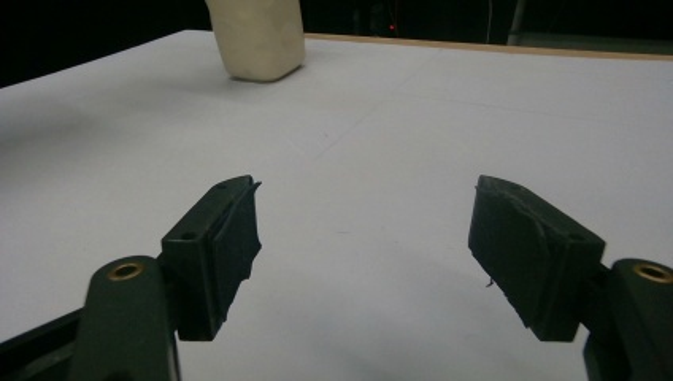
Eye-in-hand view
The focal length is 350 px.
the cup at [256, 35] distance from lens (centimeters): 35.1
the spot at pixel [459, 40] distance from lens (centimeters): 155.7
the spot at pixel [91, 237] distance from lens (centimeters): 20.7
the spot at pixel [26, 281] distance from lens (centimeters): 18.3
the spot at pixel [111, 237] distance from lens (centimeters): 20.5
